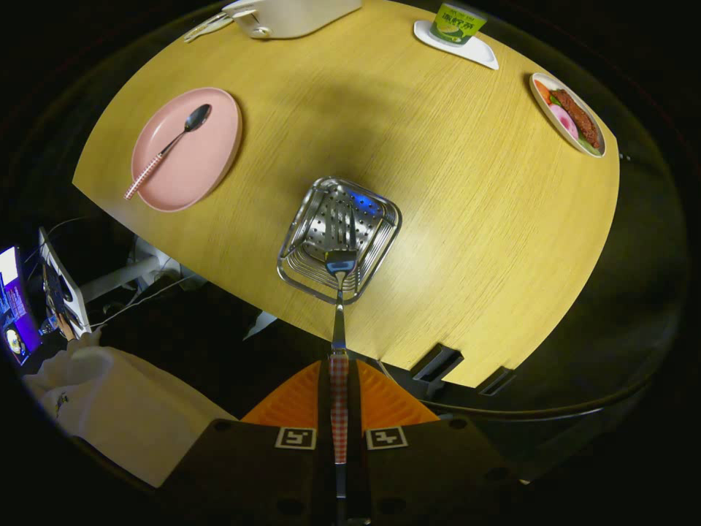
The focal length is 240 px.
From this vantage point, how far off is pixel (172,188) in inches?
Answer: 9.6 inches
I want to know how far the pink plate located at (200,158) is from the camera. Use inches.
Answer: 9.2 inches
Figure out whether the spoon located at (169,150) or pixel (154,267) is nearer the camera.
Answer: The spoon located at (169,150)
How far back from the lens is pixel (319,134) in inches?
Answer: 9.1 inches
Between the spoon located at (169,150) and the pink plate located at (200,158), how far is it in inches?
Answer: 2.8 inches
i need the depth for the wooden table located at (452,219)
Use inches.
Answer: 10.0 inches
Depth estimate for pixel (383,183), please. Use inches.
Answer: 9.6 inches
Estimate the distance from the camera to pixel (387,188). Use inches.
Answer: 9.7 inches
